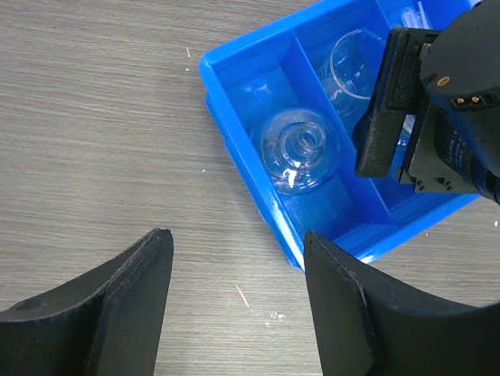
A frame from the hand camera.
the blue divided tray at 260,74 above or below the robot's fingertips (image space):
above
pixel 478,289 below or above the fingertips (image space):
below
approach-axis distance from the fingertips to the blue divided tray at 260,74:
227mm
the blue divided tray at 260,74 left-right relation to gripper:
right
